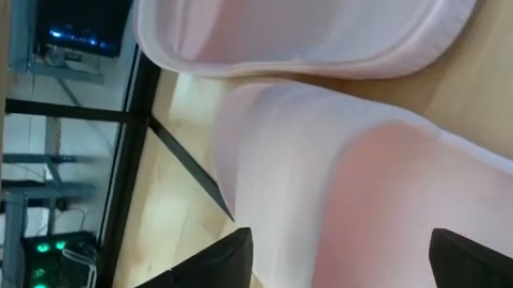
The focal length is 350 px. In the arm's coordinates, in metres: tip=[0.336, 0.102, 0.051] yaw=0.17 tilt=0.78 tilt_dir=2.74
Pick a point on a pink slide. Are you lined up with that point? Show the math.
Pink slide: pixel (318, 179)
Spot straight below the gripper: (412, 234)
Offset right in the picture ≈ -0.013 m
Offset up in the picture ≈ 0.023 m
Picture right, in the arm's axes = (cos(yaw), sin(yaw)) = (cos(0.17), sin(0.17)) = (0.986, 0.169)
Picture up, in the arm's axes = (-sin(yaw), cos(yaw)) = (-0.169, 0.986)
Move = offset right × picture right + offset up × picture up = -0.013 × (0.986, 0.169) + 0.023 × (-0.169, 0.986) = (-0.017, 0.020) m
Target = tip + move = (0.336, 0.102) + (-0.017, 0.020) = (0.319, 0.122) m
Distance to move = √((-0.017)² + 0.020²) = 0.026 m
Lined up (within 0.02 m)? 0.026 ≥ 0.02, so no
